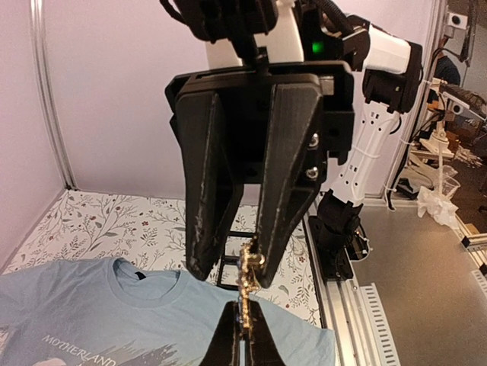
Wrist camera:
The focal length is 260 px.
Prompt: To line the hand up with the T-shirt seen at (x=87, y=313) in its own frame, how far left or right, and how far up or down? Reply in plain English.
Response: The sideways and vertical offset from the gripper's axis to the T-shirt seen at (x=87, y=313) is 285 mm left and 298 mm down.

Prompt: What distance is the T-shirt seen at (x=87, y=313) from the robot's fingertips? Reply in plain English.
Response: Measured from the fingertips, the T-shirt seen at (x=87, y=313) is 447 mm away.

